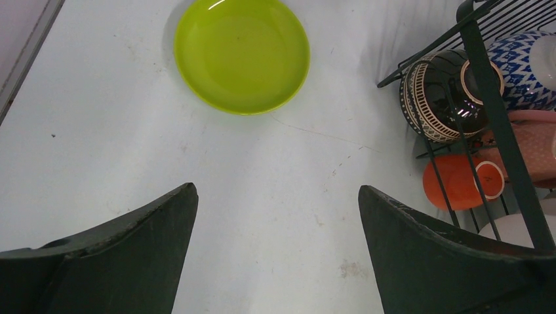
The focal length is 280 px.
Should a rope on the orange cup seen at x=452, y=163 be pulled leftwards to centre it in the frame?
yes

Suppose another picture is butted against this photo's left edge. Is the orange cup nearer that shared border than the opposite edge?
no

